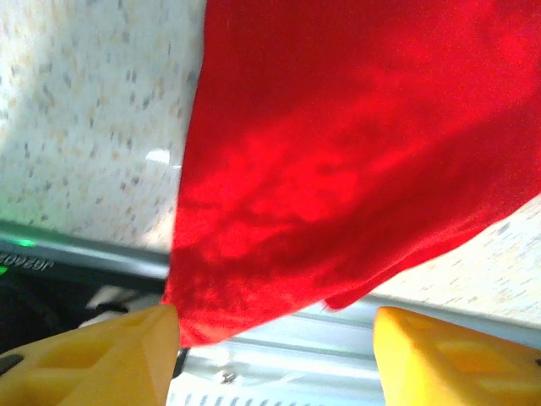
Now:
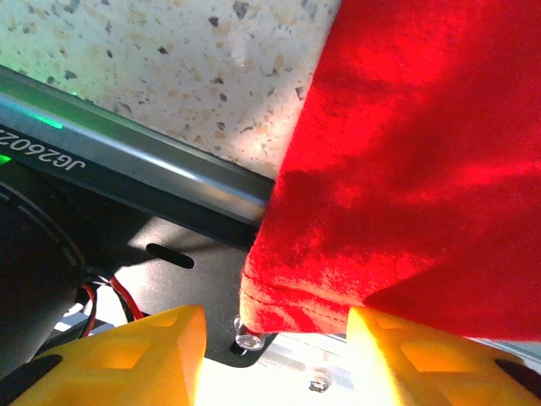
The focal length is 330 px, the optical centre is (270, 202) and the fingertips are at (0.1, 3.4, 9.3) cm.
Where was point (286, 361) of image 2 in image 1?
[204, 366]
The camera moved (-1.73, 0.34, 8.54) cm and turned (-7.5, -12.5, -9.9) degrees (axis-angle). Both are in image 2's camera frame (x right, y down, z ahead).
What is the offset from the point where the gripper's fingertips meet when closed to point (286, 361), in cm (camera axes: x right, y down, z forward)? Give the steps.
In image 1: (204, 366)
Lens distortion: small
Corrected for the turn = (204, 366) rotated by (7.5, 12.5, 9.9) degrees = (257, 305)
Shift in y = 305 - 361 = -56 px
Pixels from centre = 305 - 202 = 103 px
Depth = (focal length * move down - pixels from centre * move ahead) / shift = (330 * 0.34 - 103 * 8.54) / (-56) = (112.2 - 879.62) / (-56) = -767.42 / (-56) = 13.7 cm
Right of the camera = (x - centre x) * depth / focal length = (286 - 270) * 13.7 / 330 = 0.7 cm
Down from the camera = (y - centre y) * depth / focal length = (361 - 202) * 13.7 / 330 = 6.6 cm
Offset = (right, down, depth) - fingertips = (0.7, 6.6, 13.7) - (0.1, 3.4, 9.3) = (0.6, 3.2, 4.4) cm
Between the fingers? no
